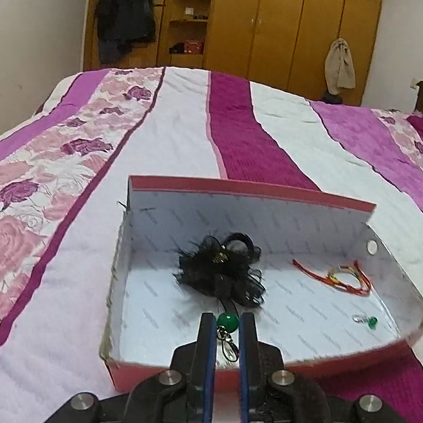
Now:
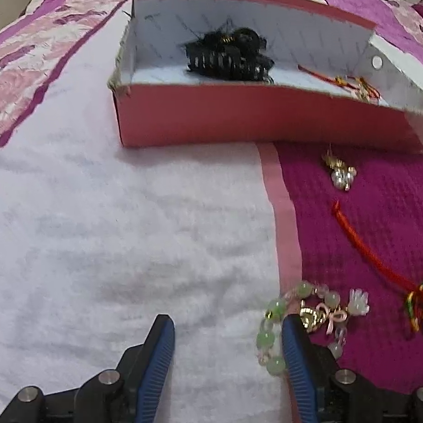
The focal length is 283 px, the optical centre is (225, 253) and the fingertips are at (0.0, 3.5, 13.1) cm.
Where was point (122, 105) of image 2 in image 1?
[113, 373]
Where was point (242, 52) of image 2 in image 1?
[234, 275]
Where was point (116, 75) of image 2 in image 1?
[106, 339]
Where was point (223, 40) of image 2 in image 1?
[216, 260]
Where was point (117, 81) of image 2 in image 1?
[108, 351]
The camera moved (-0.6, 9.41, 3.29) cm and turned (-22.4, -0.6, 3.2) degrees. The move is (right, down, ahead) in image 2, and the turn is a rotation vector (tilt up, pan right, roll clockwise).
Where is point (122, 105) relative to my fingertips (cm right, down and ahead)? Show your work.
Same point in image 1: (113, 373)
Lens distortion: too large to triangulate
Depth by eye ≈ 13.5 cm
Right of the camera ≈ -5.7 cm
Down from the camera ≈ -8.3 cm
From the fingertips = (right, down, depth) − fingertips = (-5.7, -8.3, 13.5) − (0.0, 3.5, 13.1) = (-5.7, -11.8, 0.4) cm
Between the fingers? no
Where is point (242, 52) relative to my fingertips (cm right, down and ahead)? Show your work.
Same point in image 1: (234, 275)
Lens distortion: too large to triangulate
Depth by eye ≈ 19.2 cm
Right of the camera ≈ 1.4 cm
Down from the camera ≈ -16.8 cm
From the fingertips = (right, down, depth) − fingertips = (1.4, -16.8, 19.2) − (0.0, 3.5, 13.1) = (1.4, -20.3, 6.1) cm
Between the fingers? no
